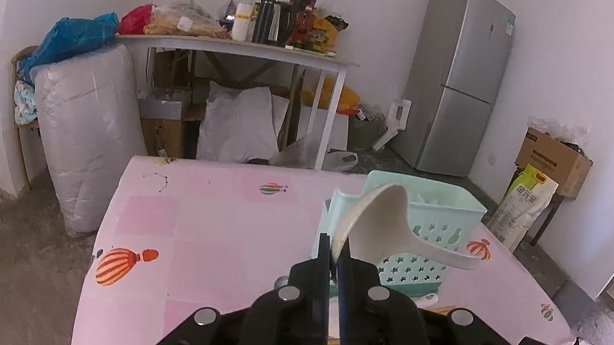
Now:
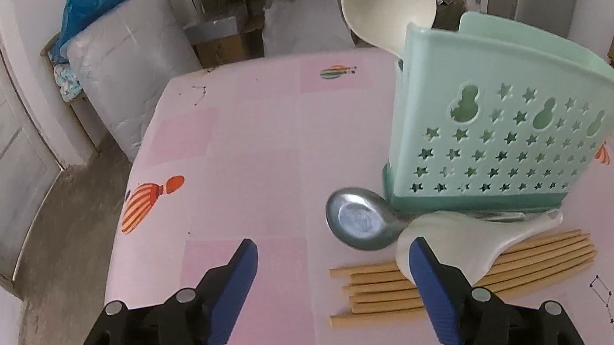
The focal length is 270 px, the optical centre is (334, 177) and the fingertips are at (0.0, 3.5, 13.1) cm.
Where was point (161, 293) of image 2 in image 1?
[147, 334]
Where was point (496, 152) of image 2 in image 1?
[382, 258]
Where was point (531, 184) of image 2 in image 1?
[409, 277]
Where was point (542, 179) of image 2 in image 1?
[417, 274]
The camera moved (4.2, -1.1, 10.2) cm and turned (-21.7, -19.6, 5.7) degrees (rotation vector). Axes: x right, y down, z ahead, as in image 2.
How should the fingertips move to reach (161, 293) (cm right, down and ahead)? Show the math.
Same point in image 1: (147, 334)
Lens distortion: too large to triangulate
Depth ≈ 15.8 cm
Right of the camera ≈ -13.0 cm
Down from the camera ≈ 8.7 cm
Offset = (right, down, depth) − fingertips = (-13.0, 8.7, 15.8) − (0.0, 3.5, 13.1) = (-13.0, 5.2, 2.7) cm
Would the fingertips close on that exact spot? no
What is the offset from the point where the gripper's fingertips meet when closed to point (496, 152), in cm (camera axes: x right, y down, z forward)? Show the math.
Same point in image 1: (382, 258)
Lens distortion: too large to triangulate
Depth ≈ 14.6 cm
Right of the camera ≈ 10.1 cm
Down from the camera ≈ -1.5 cm
Offset = (right, down, depth) − fingertips = (10.1, -1.5, 14.6) − (0.0, 3.5, 13.1) = (10.1, -5.0, 1.5) cm
Would the fingertips close on that exact spot? no
